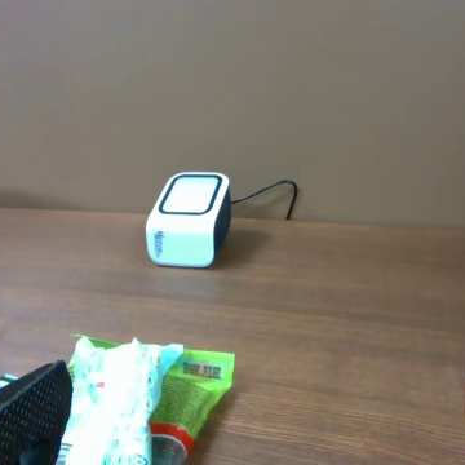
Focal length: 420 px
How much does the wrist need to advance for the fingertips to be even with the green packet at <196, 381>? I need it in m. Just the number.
0.171
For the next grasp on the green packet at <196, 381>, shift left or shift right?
left
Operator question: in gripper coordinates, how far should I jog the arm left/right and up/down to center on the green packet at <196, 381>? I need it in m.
0.059 left, then 0.166 down
